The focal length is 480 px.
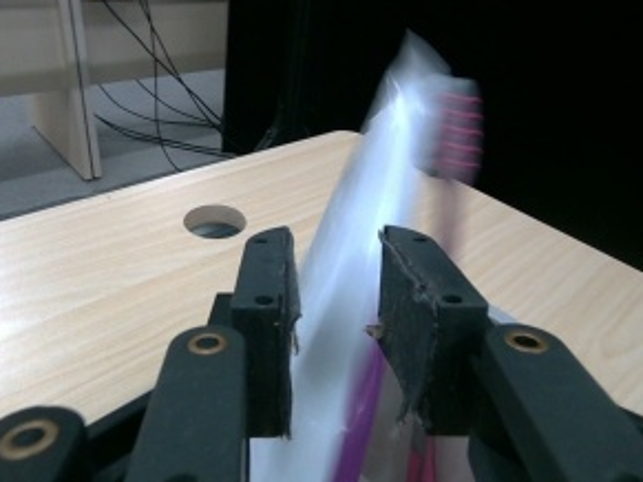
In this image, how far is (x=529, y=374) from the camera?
0.208 ft

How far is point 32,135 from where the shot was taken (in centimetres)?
181.9

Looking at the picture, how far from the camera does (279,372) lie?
77mm

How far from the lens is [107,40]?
144.0 centimetres

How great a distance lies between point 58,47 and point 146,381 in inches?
56.54

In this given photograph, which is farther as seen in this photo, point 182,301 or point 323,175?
point 323,175

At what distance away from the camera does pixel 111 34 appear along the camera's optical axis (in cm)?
144.1

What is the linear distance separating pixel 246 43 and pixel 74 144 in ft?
2.300

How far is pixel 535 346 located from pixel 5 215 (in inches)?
65.30

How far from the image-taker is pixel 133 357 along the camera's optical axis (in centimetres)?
26.4

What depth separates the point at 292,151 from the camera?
51.7cm

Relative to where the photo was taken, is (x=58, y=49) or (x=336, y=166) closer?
(x=336, y=166)

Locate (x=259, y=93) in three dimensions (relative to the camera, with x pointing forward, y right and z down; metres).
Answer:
(1.450, -0.189, -0.449)

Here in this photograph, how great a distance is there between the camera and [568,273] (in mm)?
398

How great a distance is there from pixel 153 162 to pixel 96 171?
8.94 inches

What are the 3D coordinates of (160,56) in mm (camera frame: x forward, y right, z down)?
(1580, -545, -623)

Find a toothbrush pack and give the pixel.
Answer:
(350, 266)

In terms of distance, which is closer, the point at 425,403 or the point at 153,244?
the point at 425,403
